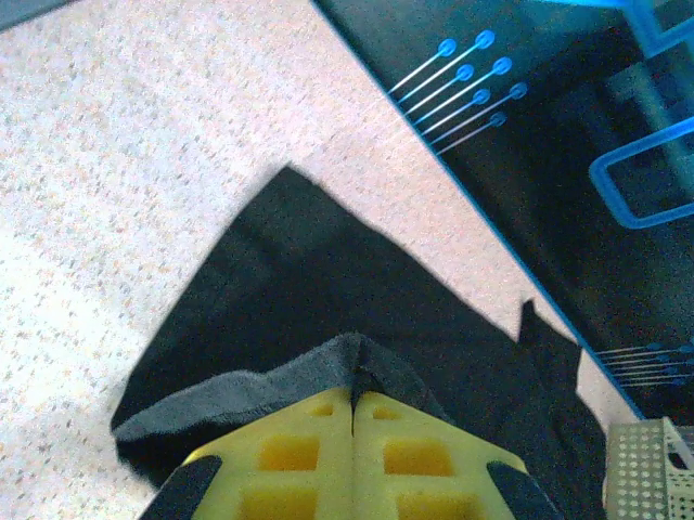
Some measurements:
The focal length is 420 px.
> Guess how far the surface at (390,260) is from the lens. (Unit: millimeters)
451 mm
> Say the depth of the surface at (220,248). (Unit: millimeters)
324 mm
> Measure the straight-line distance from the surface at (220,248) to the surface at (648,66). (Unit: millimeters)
469 mm
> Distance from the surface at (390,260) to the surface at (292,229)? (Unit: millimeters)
128 mm
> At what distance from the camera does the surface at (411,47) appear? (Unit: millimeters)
509 mm
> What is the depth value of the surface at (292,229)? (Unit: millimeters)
370 mm
